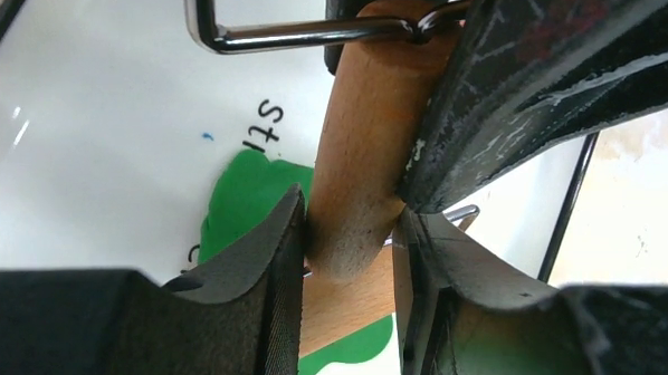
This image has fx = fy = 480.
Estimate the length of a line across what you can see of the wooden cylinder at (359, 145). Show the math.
True span ≈ 1.8 cm
Endpoints: (322, 133), (406, 160)
Apparent span = sqrt((406 - 322)^2 + (160 - 133)^2) = 88 px
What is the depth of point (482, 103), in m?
0.065
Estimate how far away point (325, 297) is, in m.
0.142
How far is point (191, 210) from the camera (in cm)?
20.2
